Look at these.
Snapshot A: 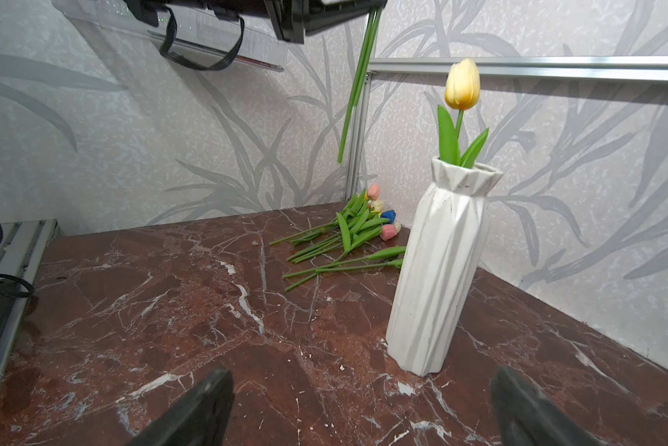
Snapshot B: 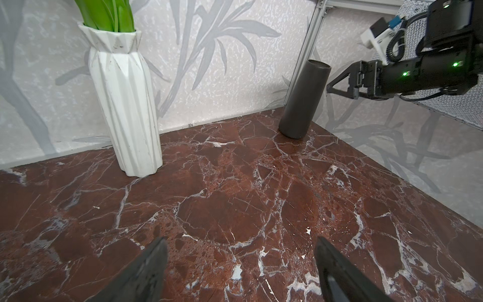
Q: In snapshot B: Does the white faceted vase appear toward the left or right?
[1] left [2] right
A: 1
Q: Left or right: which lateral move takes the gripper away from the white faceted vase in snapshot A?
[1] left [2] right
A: 1
